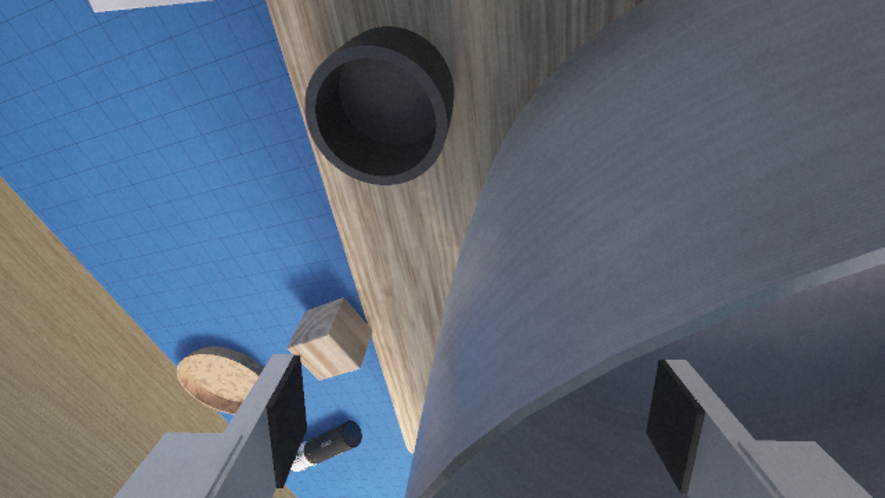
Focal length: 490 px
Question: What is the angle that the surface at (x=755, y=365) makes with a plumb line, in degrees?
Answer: 90

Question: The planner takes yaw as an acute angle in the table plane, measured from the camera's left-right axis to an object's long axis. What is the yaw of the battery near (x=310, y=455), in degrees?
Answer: 42

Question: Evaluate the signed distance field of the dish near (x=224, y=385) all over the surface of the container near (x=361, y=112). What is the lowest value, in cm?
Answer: 17.8

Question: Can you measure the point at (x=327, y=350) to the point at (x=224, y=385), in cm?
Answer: 12.6

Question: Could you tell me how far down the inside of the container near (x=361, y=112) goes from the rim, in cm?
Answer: 2.6

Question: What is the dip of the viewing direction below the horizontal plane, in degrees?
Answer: 52

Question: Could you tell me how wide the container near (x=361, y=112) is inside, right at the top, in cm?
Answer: 4.4

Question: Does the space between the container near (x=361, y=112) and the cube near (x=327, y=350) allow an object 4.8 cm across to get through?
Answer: yes

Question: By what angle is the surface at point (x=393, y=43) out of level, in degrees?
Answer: 90

